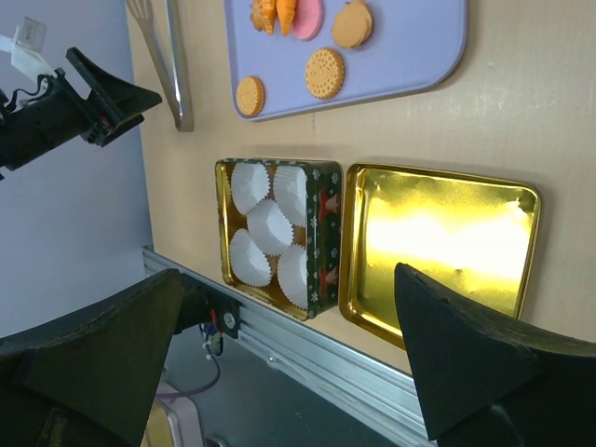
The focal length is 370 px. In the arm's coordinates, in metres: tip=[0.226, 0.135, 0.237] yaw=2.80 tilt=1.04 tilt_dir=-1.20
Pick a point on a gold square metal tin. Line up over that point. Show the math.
Gold square metal tin: pixel (464, 228)
Where the gripper would land: (493, 219)
Gap right in the image ≈ -0.023 m
Gap up in the image ≈ -0.010 m
Image right, in the arm's axes = (cos(yaw), sin(yaw)) = (cos(2.80), sin(2.80)) = (-0.942, 0.335)
Image up, in the arm's axes = (-sin(yaw), cos(yaw)) = (-0.335, -0.942)
Move = gap right · image right + gap up · image up = -0.023 · (-0.942, 0.335) + (-0.010) · (-0.335, -0.942) = (0.025, 0.002) m
Target = tip + move = (0.226, 0.135) + (0.025, 0.002) = (0.251, 0.137) m
Distance to move = √(0.025² + 0.002²) = 0.025 m
Lined up to begin with (within 0.02 m)? 0.025 ≥ 0.02, so no
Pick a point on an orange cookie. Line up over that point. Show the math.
Orange cookie: pixel (326, 70)
Where the gripper would land: (493, 219)
Gap right in the image ≈ -0.158 m
Gap up in the image ≈ 0.138 m
Image right, in the arm's axes = (cos(yaw), sin(yaw)) = (cos(2.80), sin(2.80)) = (-0.942, 0.335)
Image up, in the arm's axes = (-sin(yaw), cos(yaw)) = (-0.335, -0.942)
Move = gap right · image right + gap up · image up = -0.158 · (-0.942, 0.335) + 0.138 · (-0.335, -0.942) = (0.103, -0.183) m
Target = tip + move = (0.226, 0.135) + (0.103, -0.183) = (0.329, -0.048) m
Distance to move = √(0.103² + (-0.183)²) = 0.210 m
Lined up to begin with (within 0.02 m)? 0.210 ≥ 0.02, so no
